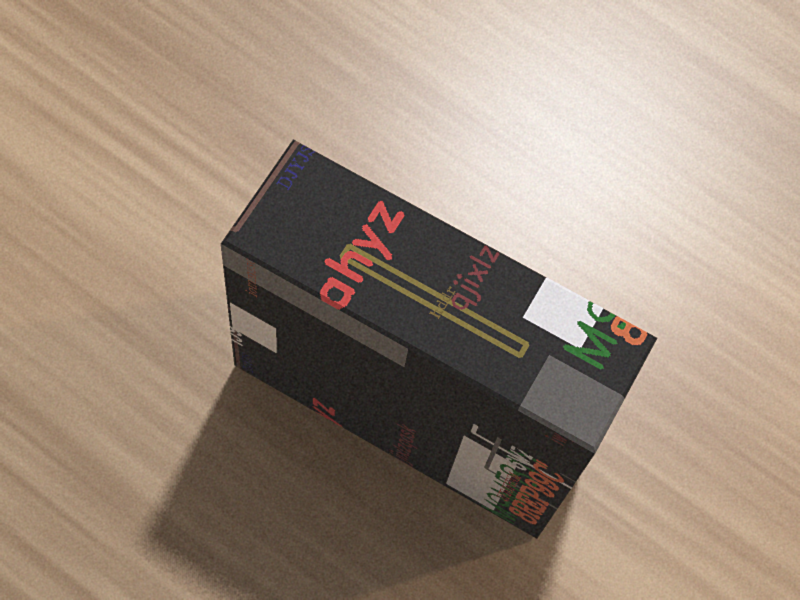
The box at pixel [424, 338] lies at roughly 10.9 in from the camera.
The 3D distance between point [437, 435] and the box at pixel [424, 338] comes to 1.6 in.
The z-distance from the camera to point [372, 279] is 11.0 in.
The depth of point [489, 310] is 11.0 in.
